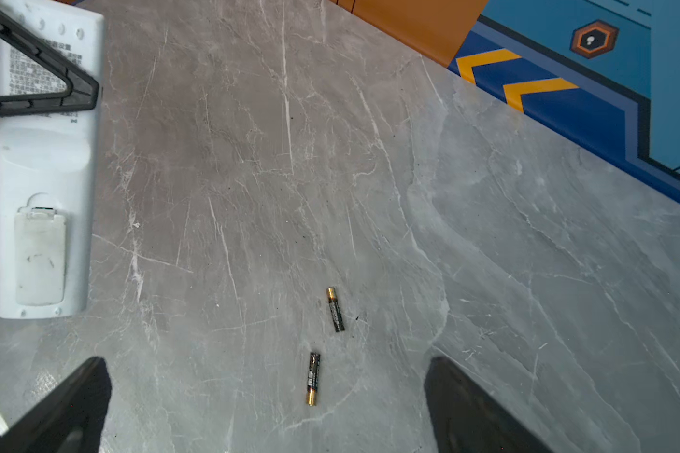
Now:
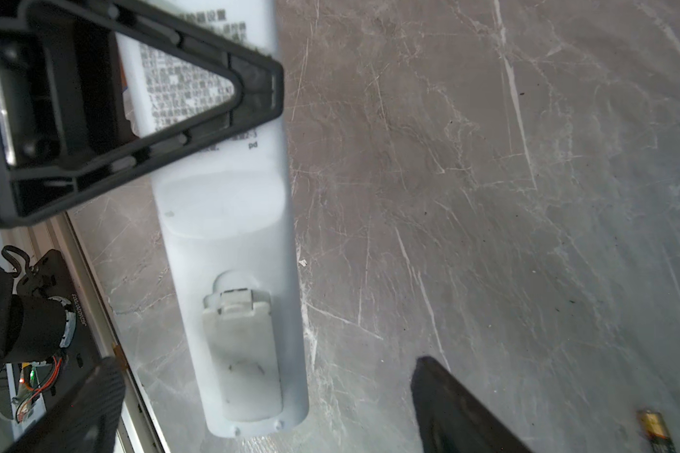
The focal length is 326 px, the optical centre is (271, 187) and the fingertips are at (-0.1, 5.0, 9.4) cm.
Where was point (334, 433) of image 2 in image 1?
[151, 343]
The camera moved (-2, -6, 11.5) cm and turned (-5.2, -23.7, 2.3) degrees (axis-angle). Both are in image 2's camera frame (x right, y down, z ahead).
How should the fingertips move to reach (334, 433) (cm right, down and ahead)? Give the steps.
Match in image 1: (151, 343)
Lens distortion: small
Corrected for the turn = (151, 343) rotated by (5.2, 23.7, -2.3) degrees = (298, 302)
Parallax in y = 302 - 433 = -131 px
Pixels from centre = 302 - 187 = 115 px
Depth = (focal length * move down - pixels from centre * move ahead) / parallax = (326 * (-6) - 115 * 11.5) / (-131) = (-1956 - 1322.5) / (-131) = -3278.5 / (-131) = 25.0 cm
Right of the camera ~ 4.8 cm
Down from the camera ~ 17.7 cm
Offset = (right, down, depth) - fingertips = (4.8, 17.7, 25.0) - (-0.1, 5.0, 9.4) = (4.9, 12.7, 15.6) cm
Is that point where the fingertips would close? no
